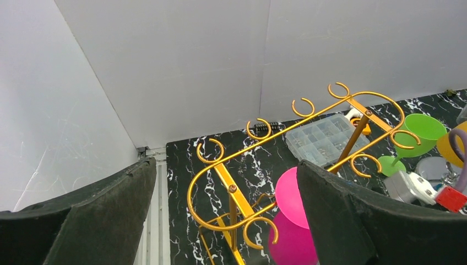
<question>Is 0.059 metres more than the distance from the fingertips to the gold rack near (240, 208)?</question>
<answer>No.</answer>
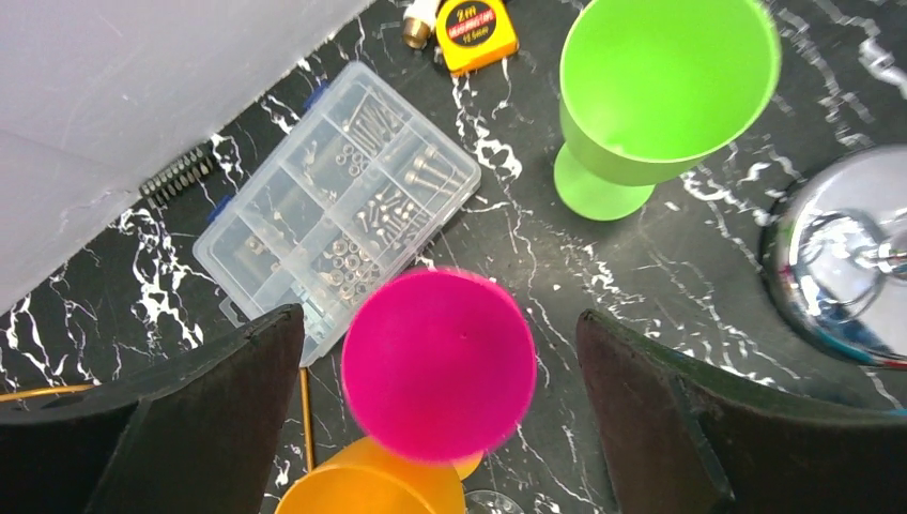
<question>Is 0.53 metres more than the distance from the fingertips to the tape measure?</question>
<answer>Yes.</answer>
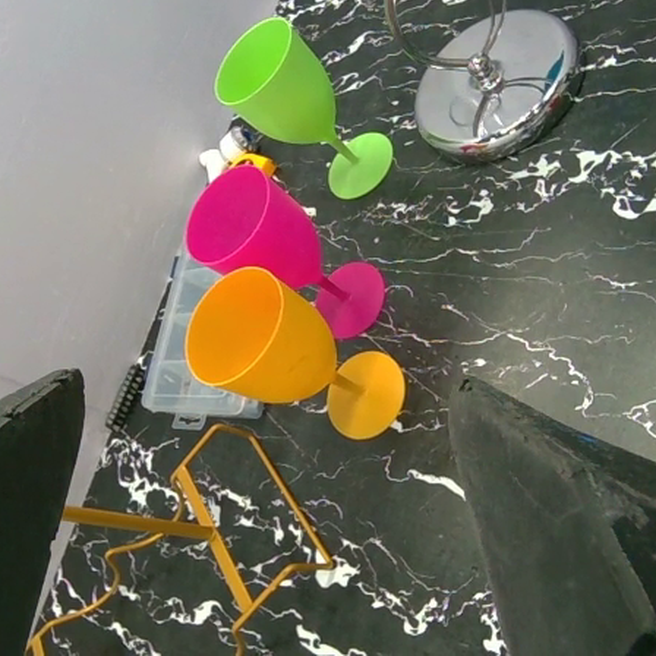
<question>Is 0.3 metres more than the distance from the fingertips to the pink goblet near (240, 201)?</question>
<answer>No.</answer>
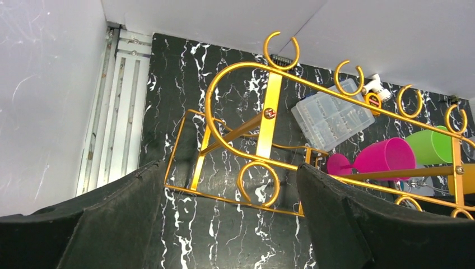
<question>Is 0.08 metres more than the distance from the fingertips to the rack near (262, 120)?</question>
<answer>Yes.</answer>
